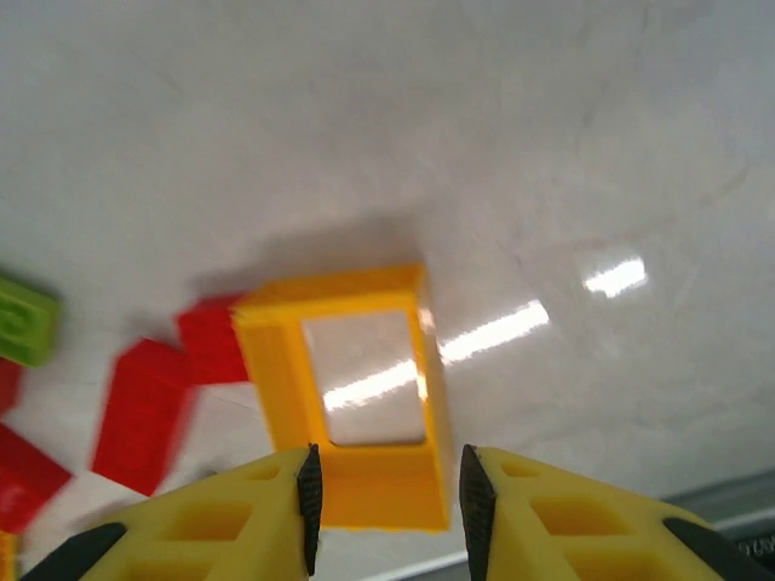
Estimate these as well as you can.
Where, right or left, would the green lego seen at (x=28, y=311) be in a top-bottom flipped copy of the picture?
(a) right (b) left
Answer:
b
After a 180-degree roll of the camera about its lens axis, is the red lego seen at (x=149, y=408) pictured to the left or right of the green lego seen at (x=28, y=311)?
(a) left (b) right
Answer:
a
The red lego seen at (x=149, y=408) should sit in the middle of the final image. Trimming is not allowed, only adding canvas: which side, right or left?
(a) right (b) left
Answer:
b
